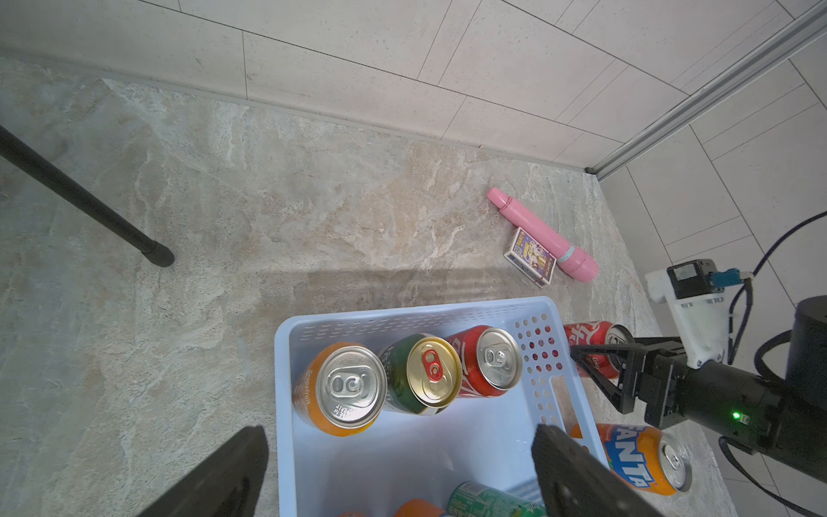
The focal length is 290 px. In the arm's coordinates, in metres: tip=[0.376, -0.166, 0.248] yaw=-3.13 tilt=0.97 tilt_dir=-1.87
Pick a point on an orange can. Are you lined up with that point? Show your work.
Orange can: pixel (340, 390)
Going straight down, the gripper lands at: (329, 425)
Offset right in the image ≈ 0.005 m
Offset up in the image ≈ 0.021 m
Image right, in the arm's axes = (cos(yaw), sin(yaw)) = (cos(-3.13), sin(-3.13)) = (-1.000, -0.012)
Image up, in the arm's axes = (-sin(yaw), cos(yaw)) = (0.012, -1.000)
Move = offset right * image right + offset up * image up = 0.005 * (-1.000, -0.012) + 0.021 * (0.012, -1.000) = (-0.005, -0.021) m
Target = tip + move = (0.376, -0.166) + (-0.005, -0.021) = (0.371, -0.187) m
Length of the move = sqrt((-0.005)^2 + (-0.021)^2) = 0.022 m
Lined up (within 0.02 m)? 0.022 >= 0.02, so no
